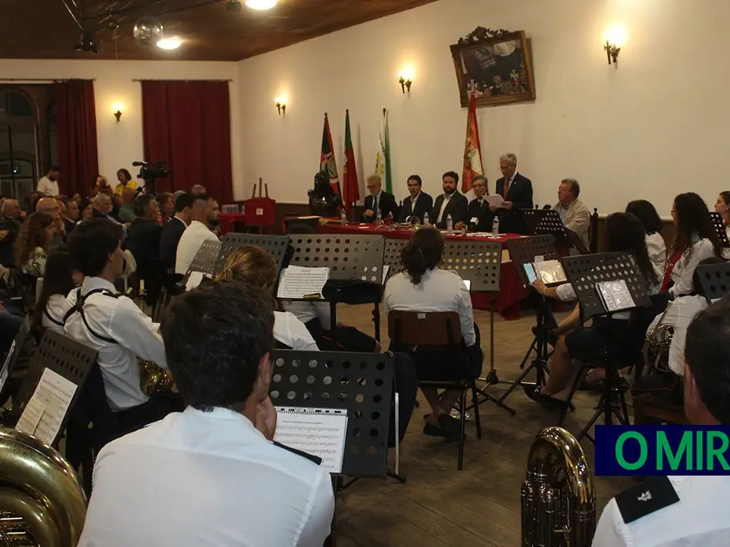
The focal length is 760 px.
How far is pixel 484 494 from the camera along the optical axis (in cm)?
336

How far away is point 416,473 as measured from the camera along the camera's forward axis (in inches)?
142

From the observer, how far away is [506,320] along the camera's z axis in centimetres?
700

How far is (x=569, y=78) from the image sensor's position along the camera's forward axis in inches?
320

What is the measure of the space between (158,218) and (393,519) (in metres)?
5.50

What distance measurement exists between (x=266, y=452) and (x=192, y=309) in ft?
1.02

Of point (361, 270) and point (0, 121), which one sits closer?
point (361, 270)

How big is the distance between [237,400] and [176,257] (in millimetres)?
5293

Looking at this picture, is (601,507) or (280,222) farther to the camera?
(280,222)

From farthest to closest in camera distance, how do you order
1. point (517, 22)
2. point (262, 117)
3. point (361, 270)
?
1. point (262, 117)
2. point (517, 22)
3. point (361, 270)

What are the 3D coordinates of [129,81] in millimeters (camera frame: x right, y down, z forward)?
(-4282, -3508, 14045)

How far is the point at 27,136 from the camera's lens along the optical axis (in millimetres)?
13884

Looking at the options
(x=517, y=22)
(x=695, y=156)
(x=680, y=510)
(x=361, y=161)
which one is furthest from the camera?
(x=361, y=161)

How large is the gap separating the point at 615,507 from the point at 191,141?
14.2 meters

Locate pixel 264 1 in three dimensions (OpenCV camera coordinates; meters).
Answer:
(-0.87, -2.38, 6.69)

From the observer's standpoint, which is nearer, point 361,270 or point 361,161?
point 361,270

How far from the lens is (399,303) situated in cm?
383

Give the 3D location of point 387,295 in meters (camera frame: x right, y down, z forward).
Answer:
(0.12, 0.11, 3.88)

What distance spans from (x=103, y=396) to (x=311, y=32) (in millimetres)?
10081

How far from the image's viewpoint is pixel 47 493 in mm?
1678

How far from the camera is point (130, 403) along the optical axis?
114 inches

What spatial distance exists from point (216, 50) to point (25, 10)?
4.19 m

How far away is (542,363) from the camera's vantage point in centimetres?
466
